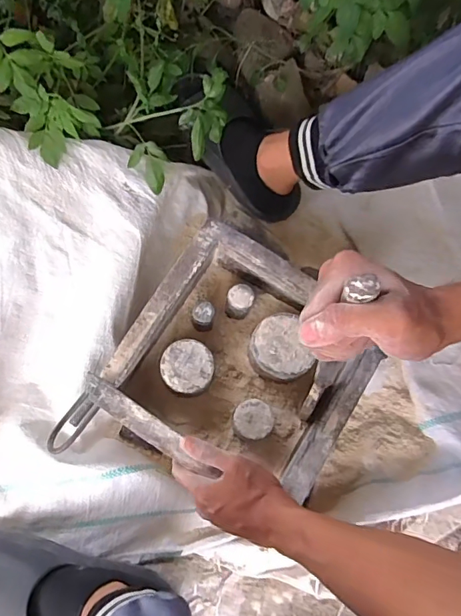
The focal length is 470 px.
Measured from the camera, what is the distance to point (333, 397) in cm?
51.1

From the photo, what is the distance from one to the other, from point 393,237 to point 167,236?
1.098 ft

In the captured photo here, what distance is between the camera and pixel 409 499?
558 millimetres

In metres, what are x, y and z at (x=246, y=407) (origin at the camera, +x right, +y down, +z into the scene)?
(0.016, 0.107, 0.505)

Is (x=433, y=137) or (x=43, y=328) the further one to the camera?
(x=43, y=328)

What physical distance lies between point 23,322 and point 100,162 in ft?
0.703

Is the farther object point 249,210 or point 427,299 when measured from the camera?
point 249,210

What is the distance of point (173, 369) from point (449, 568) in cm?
31.4

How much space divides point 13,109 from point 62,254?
0.164 m

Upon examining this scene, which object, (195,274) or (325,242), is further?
(325,242)

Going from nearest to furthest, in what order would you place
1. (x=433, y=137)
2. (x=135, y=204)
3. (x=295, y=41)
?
(x=433, y=137) < (x=135, y=204) < (x=295, y=41)

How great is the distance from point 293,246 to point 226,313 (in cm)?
19.0

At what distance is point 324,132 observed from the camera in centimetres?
54.8

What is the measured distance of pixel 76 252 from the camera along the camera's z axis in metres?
0.569

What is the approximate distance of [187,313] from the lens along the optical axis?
1.899ft

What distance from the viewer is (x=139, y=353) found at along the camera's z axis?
19.75 inches

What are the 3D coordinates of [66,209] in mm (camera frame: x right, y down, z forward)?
(-195, -116, 551)

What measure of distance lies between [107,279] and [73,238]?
65 millimetres

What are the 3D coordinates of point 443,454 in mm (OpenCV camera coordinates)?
(261, 180, 594)

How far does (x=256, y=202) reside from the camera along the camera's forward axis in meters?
0.700

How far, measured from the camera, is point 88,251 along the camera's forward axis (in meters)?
0.574

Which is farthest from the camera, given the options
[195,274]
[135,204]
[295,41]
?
[295,41]

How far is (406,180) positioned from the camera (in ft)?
1.760
